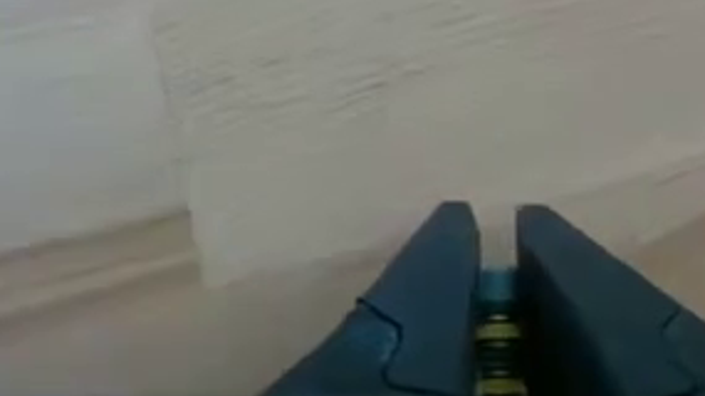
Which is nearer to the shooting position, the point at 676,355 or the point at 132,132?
the point at 676,355

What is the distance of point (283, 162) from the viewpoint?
0.362 feet

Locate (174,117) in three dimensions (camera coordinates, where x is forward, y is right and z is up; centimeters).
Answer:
(11.1, -2.4, 1.1)

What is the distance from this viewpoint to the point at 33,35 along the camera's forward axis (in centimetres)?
11.2

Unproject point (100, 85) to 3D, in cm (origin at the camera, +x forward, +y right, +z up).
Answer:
(11.1, -3.4, 1.5)

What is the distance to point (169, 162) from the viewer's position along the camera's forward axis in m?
0.109

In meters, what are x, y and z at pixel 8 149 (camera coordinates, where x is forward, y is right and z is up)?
(0.107, -0.044, 0.006)

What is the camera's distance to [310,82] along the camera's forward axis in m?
0.114

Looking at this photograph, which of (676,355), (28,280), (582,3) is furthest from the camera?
(582,3)

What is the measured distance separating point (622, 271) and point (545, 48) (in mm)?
48

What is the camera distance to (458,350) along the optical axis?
6.8 centimetres

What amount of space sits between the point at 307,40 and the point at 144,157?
0.028m

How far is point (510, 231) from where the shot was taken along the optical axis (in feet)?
0.362

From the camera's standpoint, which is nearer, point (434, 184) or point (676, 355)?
point (676, 355)

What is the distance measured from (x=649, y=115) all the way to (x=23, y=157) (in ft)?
0.290

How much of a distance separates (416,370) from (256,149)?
0.053 metres

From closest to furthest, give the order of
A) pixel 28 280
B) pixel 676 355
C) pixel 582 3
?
pixel 676 355, pixel 28 280, pixel 582 3

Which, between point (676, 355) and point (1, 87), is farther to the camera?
point (1, 87)

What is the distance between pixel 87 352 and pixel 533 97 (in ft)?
0.225

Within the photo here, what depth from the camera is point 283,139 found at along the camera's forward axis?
111mm

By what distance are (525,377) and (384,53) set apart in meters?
0.049

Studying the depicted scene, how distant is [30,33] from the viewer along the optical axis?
0.112 metres

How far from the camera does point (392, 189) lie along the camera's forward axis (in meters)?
0.111
